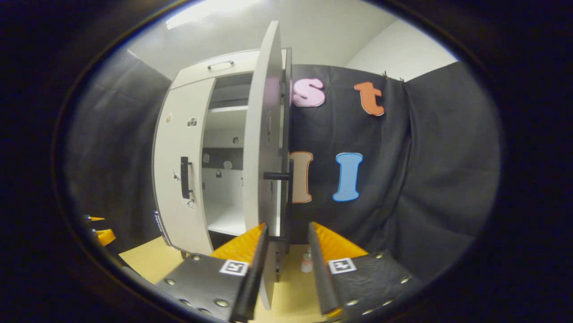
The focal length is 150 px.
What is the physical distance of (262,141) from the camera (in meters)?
0.160

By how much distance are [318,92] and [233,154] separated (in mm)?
621

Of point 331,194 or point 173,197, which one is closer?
point 173,197

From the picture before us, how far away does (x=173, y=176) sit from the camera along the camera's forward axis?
38.3cm

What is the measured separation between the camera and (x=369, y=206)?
74.5 cm

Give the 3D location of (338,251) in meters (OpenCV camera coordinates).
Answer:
(0.036, 0.070, 0.080)

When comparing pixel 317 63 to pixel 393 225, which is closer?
pixel 393 225

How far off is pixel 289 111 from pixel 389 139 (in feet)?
2.231

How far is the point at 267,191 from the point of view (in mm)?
200

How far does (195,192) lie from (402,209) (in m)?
1.100

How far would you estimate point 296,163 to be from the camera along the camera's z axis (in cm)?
76.2

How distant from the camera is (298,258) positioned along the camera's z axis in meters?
0.653

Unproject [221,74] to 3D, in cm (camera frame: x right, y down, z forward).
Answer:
(-24.1, -37.4, 38.1)

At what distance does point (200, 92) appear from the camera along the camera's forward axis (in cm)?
38.0

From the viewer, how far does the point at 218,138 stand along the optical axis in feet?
2.359

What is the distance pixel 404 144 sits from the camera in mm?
666

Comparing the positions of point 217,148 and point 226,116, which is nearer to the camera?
point 226,116

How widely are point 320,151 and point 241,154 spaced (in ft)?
1.356

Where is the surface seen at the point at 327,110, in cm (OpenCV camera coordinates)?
(22.5, -34.4, 72.8)

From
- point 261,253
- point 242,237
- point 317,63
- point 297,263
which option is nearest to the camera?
point 261,253

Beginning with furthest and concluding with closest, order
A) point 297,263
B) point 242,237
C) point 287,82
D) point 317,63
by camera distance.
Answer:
point 317,63 → point 297,263 → point 287,82 → point 242,237

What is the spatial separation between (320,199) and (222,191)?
557 millimetres

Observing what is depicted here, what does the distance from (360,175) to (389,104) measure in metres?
0.558
